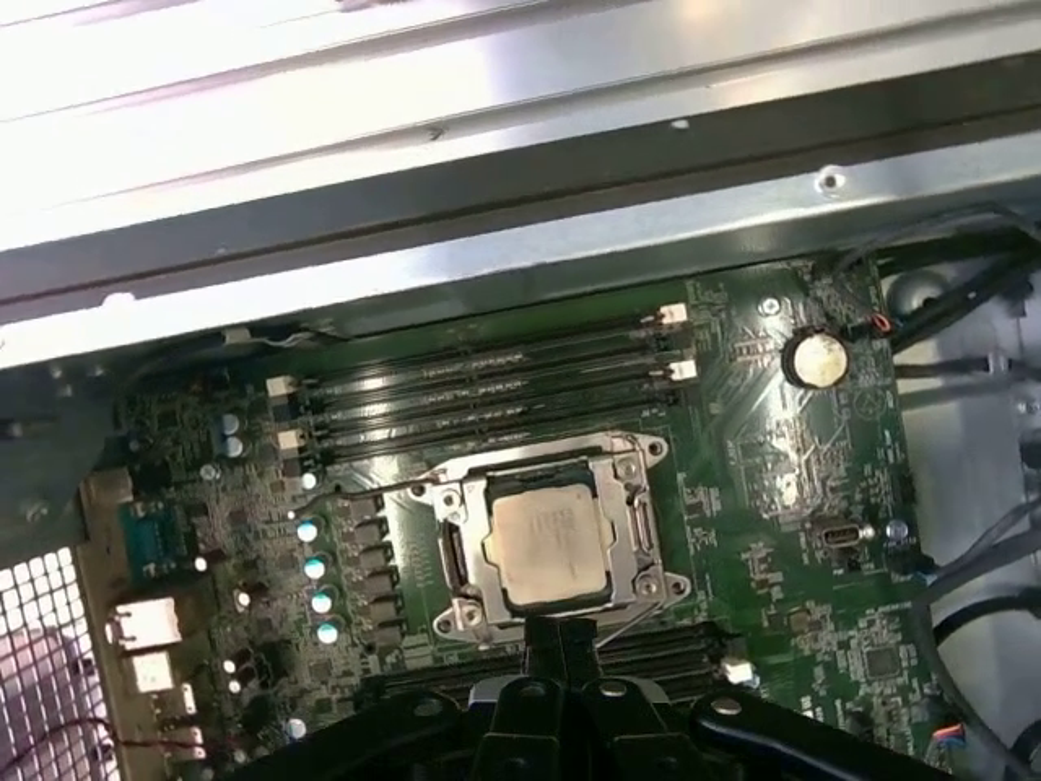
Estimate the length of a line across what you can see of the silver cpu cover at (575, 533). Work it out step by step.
Actual span ≈ 8.3 cm
Endpoints: (442, 556), (654, 521)
Span in pixels = √((654 - 442)² + (556 - 521)²) = 215 px
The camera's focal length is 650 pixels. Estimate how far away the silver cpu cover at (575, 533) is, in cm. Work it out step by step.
Depth = focal length × actual span / span in pixels = 650 × 8.3 / 215 = 25.1 cm
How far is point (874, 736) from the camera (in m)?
0.26
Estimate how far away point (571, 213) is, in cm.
10.2
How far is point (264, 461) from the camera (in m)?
0.26
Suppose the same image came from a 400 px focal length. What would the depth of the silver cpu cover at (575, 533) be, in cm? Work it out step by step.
Depth = focal length × actual span / span in pixels = 400 × 8.3 / 215 = 15.4 cm
